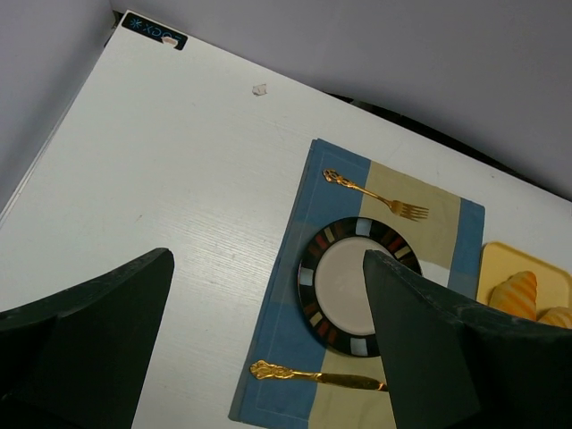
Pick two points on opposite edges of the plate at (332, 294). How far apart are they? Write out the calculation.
Actual size: about 21.9 cm
Opposite edges: (322, 340), (382, 223)
Size in pixels = sqrt((382 - 322)^2 + (340 - 223)^2) = 131 px
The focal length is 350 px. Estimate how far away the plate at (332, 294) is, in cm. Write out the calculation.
Distance = focal length * actual size / size in pixels = 350 * 21.9 / 131 = 58.5 cm
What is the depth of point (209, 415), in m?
0.488
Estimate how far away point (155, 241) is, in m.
0.531
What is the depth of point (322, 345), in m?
0.546
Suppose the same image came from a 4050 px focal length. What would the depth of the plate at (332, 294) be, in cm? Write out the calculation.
Distance = focal length * actual size / size in pixels = 4050 * 21.9 / 131 = 677.1 cm
